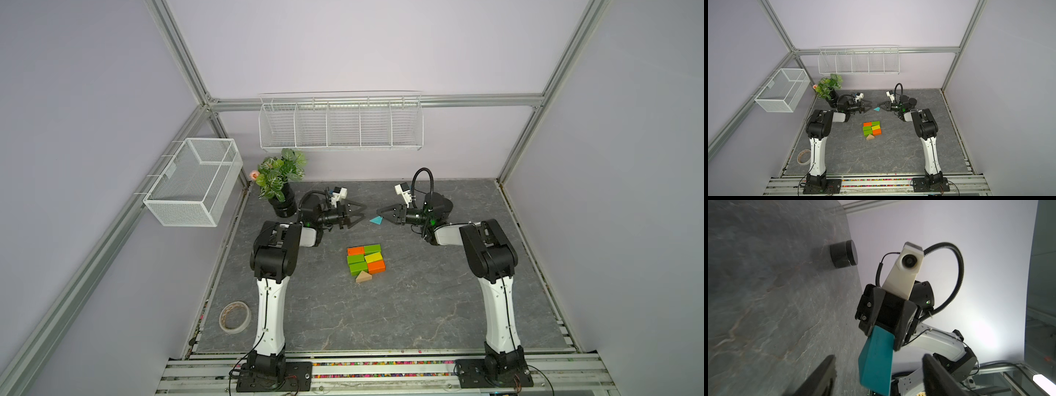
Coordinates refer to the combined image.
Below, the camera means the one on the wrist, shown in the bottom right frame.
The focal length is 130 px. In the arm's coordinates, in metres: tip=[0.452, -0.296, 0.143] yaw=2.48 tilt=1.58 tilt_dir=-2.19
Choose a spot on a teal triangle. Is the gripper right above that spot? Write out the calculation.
Teal triangle: pixel (875, 365)
Where the gripper would land: (732, 388)
Gap right in the image: about 0.021 m
Gap up in the image: about 0.012 m
Image right, in the arm's axes = (cos(yaw), sin(yaw)) = (cos(2.48), sin(2.48)) = (-0.789, 0.614)
Image up, in the arm's axes = (-sin(yaw), cos(yaw)) = (-0.614, -0.789)
Move = gap right * image right + gap up * image up = 0.021 * (-0.789, 0.614) + 0.012 * (-0.614, -0.789) = (-0.024, 0.003) m
New position = tip + move = (0.452, -0.296) + (-0.024, 0.003) = (0.428, -0.293) m
Length of the move = sqrt((-0.024)^2 + 0.003^2) = 0.024 m
Lined up (within 0.02 m)? 0.024 >= 0.02, so no
